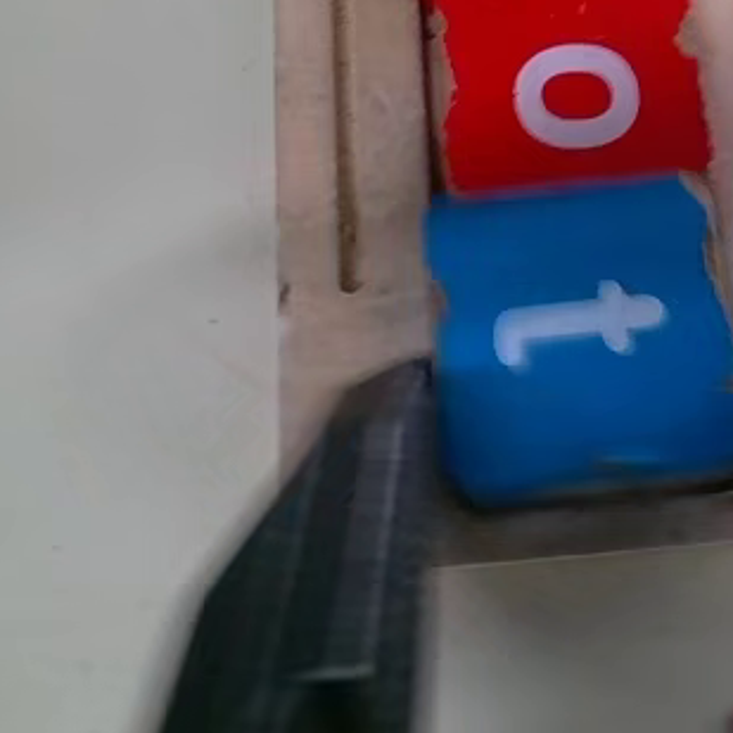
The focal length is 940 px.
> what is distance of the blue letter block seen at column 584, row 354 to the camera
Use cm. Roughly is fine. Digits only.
9
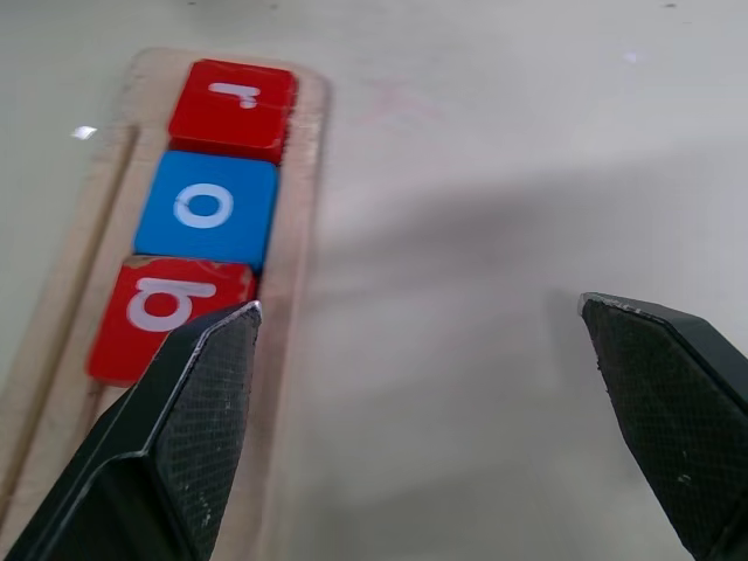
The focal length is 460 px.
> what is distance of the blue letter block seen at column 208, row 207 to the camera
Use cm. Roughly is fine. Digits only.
12
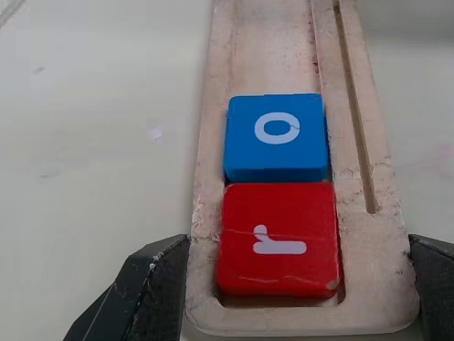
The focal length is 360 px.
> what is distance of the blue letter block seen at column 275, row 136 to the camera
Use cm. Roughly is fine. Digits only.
11
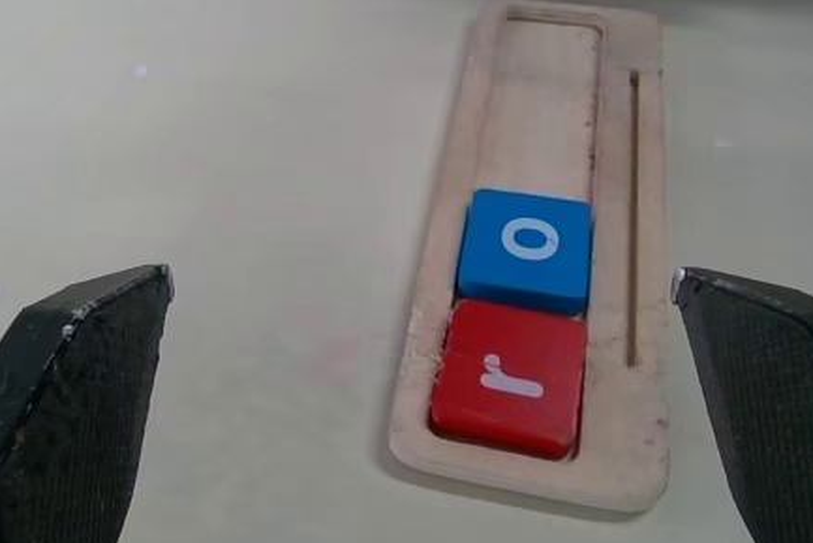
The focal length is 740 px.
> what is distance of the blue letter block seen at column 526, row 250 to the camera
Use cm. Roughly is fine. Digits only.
18
